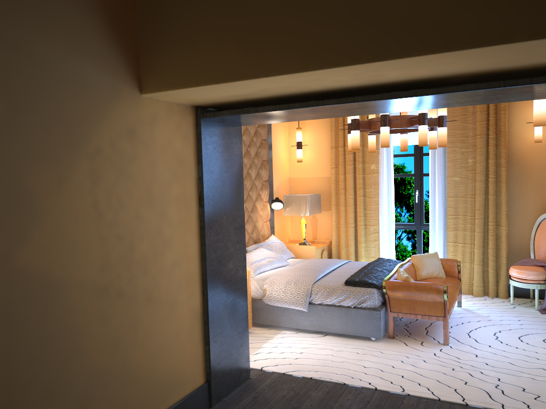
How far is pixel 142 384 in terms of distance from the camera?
287 centimetres

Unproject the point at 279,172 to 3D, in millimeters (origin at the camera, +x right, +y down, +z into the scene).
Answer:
(96, -658, 7368)

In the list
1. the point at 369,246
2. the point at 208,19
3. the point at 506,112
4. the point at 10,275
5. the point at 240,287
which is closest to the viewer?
the point at 10,275

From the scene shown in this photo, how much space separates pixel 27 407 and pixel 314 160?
5.87 meters

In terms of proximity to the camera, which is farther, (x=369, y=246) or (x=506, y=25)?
(x=369, y=246)

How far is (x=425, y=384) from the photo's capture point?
3750 mm

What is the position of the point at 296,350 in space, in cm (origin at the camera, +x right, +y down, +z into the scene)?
(23, 132, 459)

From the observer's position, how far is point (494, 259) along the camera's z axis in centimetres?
626

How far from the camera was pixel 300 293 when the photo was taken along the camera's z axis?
16.5 ft

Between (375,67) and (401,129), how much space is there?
3121mm

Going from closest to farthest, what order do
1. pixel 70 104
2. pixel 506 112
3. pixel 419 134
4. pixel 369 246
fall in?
pixel 70 104, pixel 419 134, pixel 506 112, pixel 369 246

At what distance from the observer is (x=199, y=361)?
11.2 feet

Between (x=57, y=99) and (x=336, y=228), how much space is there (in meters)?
5.38

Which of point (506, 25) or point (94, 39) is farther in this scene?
point (94, 39)

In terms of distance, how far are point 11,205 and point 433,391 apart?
316 centimetres

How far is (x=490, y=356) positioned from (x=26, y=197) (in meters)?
4.00

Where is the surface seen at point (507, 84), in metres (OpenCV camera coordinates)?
(1.22, -0.68, 2.47)

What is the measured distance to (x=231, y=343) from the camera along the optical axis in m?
3.72

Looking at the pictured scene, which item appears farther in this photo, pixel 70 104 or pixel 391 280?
pixel 391 280

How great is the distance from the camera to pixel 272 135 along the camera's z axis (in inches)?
282

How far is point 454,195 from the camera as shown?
648 centimetres

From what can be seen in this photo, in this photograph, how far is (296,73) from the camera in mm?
2405

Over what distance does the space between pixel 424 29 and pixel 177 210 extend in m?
1.87
